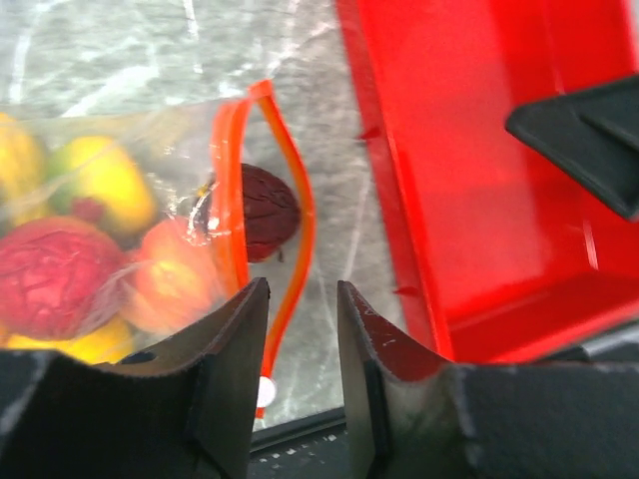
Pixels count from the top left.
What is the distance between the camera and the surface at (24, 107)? ~28.5 centimeters
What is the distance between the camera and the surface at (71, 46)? ~29.5 centimeters
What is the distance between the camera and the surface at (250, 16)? ~33.8 centimeters
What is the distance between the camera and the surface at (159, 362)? ~7.1 centimeters
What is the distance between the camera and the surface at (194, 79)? ~32.2 centimeters
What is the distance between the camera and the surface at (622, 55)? ~37.9 centimeters
